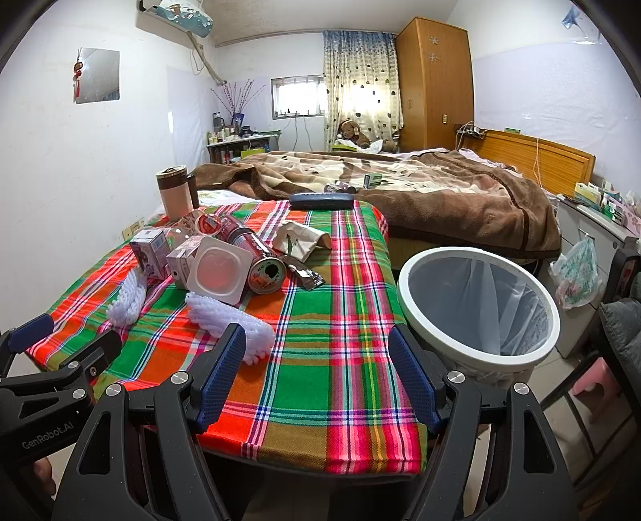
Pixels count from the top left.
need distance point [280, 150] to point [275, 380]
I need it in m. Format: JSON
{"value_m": 2.931}
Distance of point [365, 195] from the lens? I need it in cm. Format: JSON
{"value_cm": 87.0}
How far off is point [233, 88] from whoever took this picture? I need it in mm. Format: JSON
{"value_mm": 2265}
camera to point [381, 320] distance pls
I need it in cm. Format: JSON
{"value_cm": 24.0}
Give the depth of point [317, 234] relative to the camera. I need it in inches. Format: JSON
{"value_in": 13.4}
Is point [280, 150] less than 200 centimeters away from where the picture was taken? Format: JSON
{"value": false}
